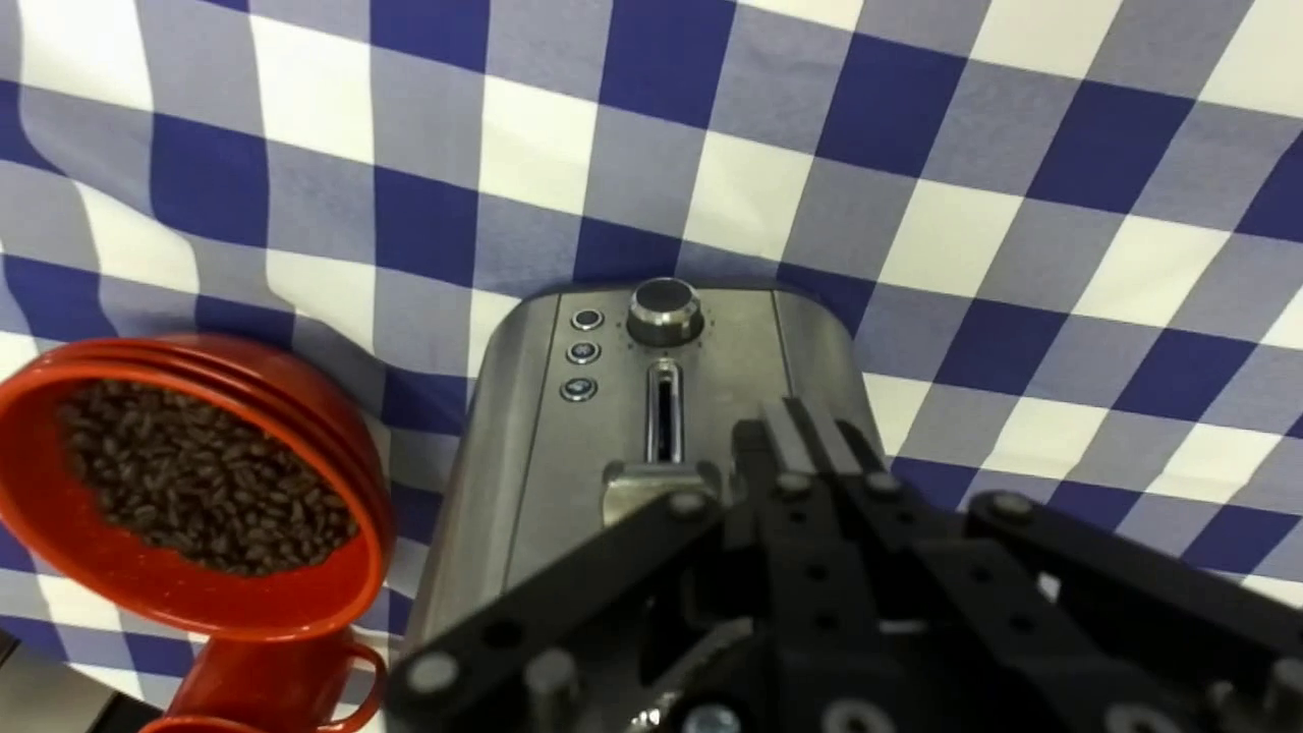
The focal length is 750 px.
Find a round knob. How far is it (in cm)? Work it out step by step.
Pixel: (667, 322)
Edge pixels: (629, 312), (700, 312)
Apparent span = 700 − 629 = 71 px
True span ≈ 2.4 cm
Depth = focal length × true span ÷ apparent span = 750 × 2.4 ÷ 71 = 25.4 cm
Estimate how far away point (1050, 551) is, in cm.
11.1
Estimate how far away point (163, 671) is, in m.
0.47
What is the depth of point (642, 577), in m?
0.10
